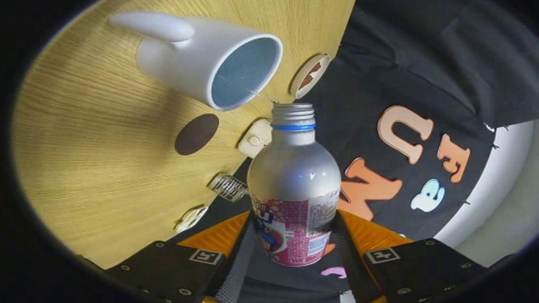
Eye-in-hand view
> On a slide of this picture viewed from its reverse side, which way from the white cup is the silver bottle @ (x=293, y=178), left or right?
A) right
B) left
B)
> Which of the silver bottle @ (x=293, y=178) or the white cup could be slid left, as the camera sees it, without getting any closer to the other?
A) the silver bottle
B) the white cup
B)
